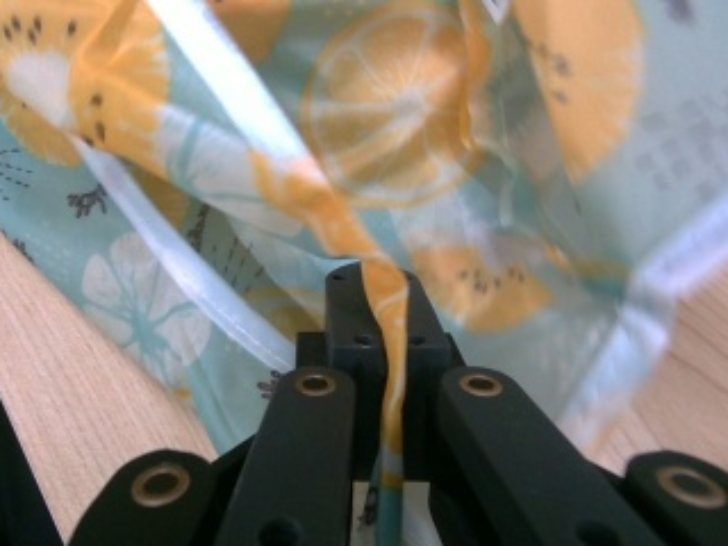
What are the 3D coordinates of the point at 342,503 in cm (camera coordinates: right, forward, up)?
(-0.2, 5.0, -2.3)

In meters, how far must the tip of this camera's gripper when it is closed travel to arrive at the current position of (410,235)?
0.018

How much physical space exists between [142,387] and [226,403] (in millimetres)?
29

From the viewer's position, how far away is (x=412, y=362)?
79mm

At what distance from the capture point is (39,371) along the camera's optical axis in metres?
0.122

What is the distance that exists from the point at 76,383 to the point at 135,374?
0.024 meters

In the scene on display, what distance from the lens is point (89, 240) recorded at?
0.115 meters

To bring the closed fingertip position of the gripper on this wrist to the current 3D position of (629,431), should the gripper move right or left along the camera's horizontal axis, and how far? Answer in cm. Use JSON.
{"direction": "right", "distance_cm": 5.1}

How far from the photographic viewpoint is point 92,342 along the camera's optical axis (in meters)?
0.119

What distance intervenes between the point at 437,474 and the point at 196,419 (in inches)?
1.96

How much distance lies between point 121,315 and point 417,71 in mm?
94

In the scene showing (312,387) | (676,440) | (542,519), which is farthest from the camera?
(676,440)

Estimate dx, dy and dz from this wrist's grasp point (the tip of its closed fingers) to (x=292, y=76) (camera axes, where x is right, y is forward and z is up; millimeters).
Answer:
(-21, 28, 63)

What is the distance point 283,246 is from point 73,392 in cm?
6.7

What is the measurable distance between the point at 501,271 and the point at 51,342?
0.115 meters

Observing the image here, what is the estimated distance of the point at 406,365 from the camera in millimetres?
79

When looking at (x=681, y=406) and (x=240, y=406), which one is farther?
(x=681, y=406)

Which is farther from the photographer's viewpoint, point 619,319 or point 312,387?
point 619,319

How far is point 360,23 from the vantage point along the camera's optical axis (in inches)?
5.14

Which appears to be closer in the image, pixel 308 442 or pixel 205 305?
pixel 308 442

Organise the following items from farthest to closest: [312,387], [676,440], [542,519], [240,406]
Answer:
[676,440] > [240,406] > [312,387] > [542,519]

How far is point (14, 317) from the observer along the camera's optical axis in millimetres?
127

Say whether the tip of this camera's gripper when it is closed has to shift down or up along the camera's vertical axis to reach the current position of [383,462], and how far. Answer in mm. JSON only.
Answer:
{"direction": "down", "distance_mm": 23}

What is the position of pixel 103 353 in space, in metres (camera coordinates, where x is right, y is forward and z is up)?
(-0.065, 0.118, -0.020)

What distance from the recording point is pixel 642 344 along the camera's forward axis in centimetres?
10.0

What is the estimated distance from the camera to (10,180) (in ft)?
0.408

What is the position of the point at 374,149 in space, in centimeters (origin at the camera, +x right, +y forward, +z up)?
(0.2, 12.4, 3.1)
